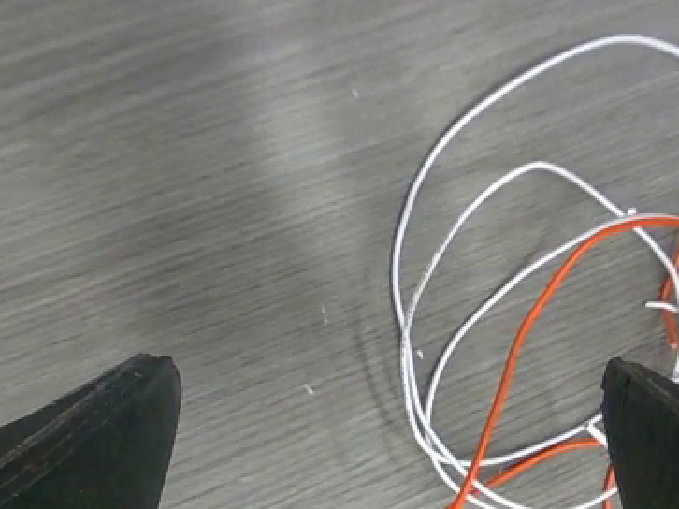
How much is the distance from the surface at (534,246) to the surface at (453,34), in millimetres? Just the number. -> 67
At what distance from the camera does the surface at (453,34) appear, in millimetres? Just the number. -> 207
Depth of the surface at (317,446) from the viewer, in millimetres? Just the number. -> 218
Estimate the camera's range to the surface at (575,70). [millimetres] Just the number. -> 215
